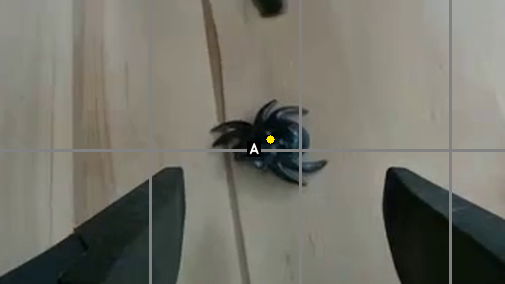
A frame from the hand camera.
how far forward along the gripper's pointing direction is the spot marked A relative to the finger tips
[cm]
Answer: About 3.8 cm along the axis.
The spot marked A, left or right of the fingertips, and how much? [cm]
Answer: Roughly 0.3 cm to the left for the spot marked A.
